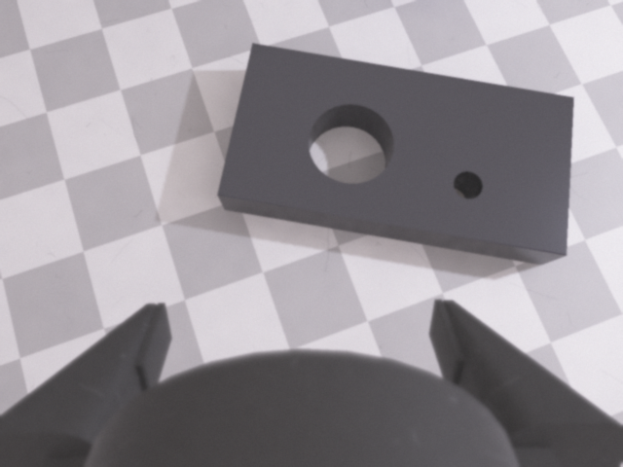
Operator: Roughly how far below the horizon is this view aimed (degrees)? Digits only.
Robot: 76
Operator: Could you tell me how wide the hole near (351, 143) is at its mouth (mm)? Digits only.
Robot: 44
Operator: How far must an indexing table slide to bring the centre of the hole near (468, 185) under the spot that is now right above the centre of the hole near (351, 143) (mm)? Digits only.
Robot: 63
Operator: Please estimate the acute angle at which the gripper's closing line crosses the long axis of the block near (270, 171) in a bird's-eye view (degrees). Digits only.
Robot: 11
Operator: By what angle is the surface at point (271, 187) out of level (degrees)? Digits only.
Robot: 0
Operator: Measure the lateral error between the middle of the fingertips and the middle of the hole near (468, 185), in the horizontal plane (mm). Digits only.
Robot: 111
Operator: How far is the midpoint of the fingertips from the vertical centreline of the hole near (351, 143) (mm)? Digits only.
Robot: 99
